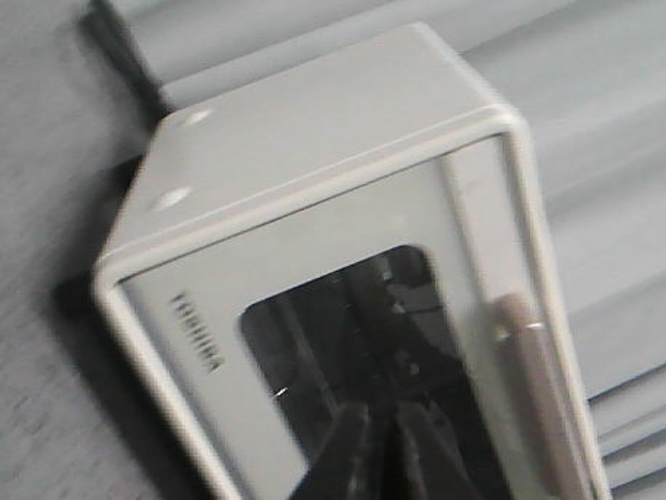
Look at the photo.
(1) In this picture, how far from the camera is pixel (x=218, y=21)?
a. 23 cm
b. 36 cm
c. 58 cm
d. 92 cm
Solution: c. 58 cm
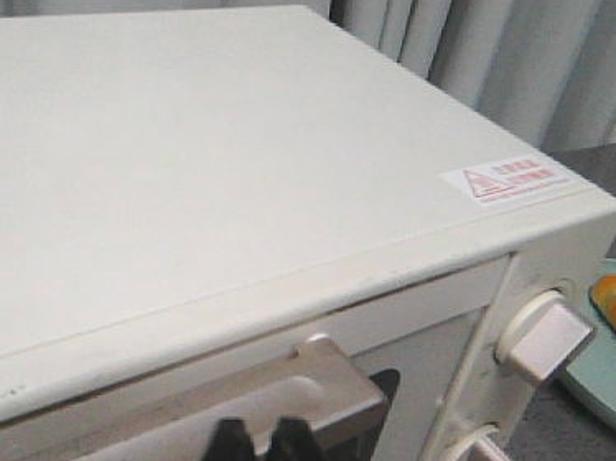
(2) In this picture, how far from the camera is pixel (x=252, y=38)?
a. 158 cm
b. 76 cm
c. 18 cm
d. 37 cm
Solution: d. 37 cm
